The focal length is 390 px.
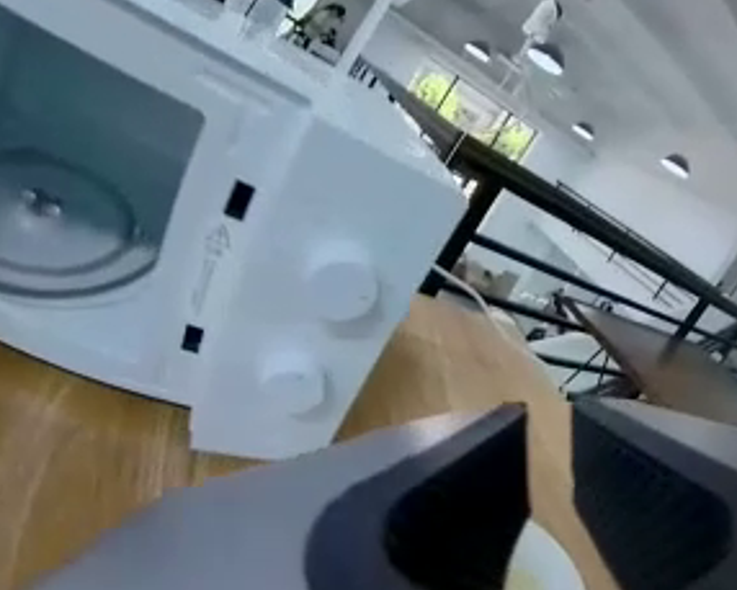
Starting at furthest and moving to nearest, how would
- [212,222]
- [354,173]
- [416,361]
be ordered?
[416,361] → [212,222] → [354,173]

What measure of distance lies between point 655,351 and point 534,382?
85.8 centimetres

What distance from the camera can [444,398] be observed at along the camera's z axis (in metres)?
0.483

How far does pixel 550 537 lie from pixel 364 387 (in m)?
0.242

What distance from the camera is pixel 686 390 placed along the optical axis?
89.4 cm

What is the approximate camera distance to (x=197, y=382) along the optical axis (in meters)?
0.284

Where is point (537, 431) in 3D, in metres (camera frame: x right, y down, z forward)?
(0.208, 0.190, 0.487)

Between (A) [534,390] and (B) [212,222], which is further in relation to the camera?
(A) [534,390]

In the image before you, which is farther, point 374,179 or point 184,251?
point 184,251

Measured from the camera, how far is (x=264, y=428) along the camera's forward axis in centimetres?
30.2

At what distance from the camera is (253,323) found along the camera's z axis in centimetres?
25.1

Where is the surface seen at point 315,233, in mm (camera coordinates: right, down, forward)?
(-28, -31, 211)

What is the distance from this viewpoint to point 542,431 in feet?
1.608

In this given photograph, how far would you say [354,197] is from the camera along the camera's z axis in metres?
0.200

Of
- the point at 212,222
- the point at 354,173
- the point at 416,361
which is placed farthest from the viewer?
the point at 416,361

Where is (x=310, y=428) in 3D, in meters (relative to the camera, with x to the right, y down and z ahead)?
(-0.045, 0.097, 0.304)

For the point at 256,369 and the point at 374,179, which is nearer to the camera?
the point at 374,179

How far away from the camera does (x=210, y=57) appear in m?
0.184

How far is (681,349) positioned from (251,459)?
165.6cm

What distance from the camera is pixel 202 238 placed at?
0.247 m

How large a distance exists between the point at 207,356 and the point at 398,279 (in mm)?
139

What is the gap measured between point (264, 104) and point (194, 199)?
6.9 centimetres

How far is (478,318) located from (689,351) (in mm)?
1263
